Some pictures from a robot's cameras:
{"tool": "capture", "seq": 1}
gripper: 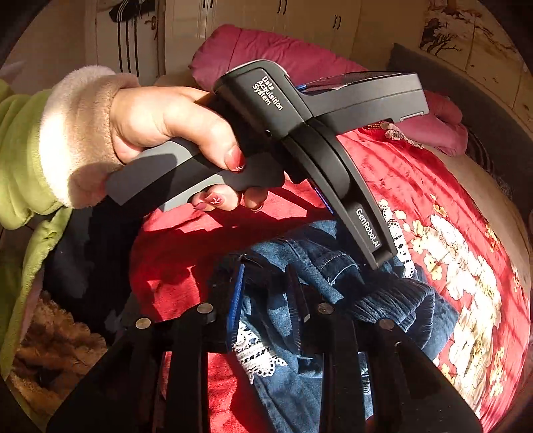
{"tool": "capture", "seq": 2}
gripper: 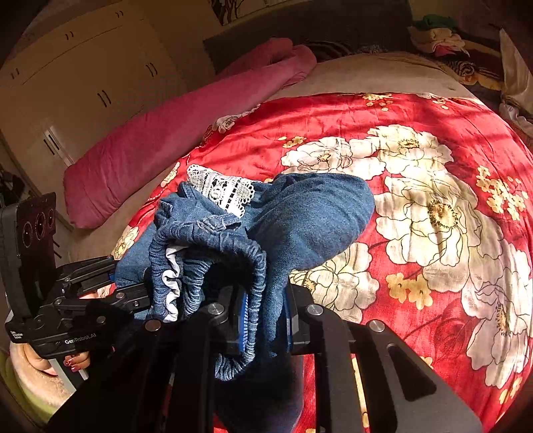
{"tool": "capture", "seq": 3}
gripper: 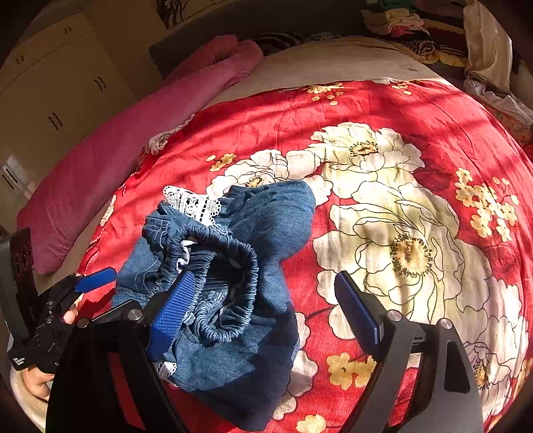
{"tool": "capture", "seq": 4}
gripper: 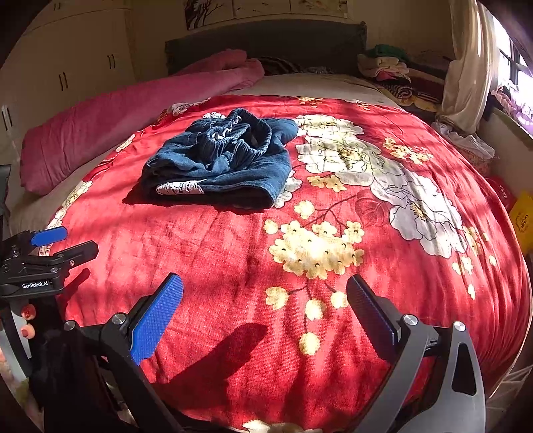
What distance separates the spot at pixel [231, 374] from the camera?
11.7 cm
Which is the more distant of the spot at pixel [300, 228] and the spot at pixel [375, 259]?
The spot at pixel [300, 228]
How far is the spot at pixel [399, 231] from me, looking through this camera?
18.2 cm
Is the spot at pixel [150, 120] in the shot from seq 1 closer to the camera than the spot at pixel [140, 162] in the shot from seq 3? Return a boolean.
True
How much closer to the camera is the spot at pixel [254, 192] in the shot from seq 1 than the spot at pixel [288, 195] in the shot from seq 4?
9.5 cm
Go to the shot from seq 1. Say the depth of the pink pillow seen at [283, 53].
44.1 cm
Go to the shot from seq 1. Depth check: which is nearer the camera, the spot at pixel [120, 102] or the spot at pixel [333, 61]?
The spot at pixel [120, 102]
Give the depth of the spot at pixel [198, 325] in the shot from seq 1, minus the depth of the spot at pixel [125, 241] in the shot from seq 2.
-31.7 cm
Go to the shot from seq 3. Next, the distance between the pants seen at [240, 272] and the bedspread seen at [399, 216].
15.2 cm
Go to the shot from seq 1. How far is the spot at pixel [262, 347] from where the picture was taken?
14.3 cm
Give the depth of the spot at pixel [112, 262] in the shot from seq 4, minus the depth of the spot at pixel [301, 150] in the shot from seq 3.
-7.6 cm
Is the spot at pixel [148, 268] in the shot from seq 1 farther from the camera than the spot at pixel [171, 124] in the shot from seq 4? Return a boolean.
False
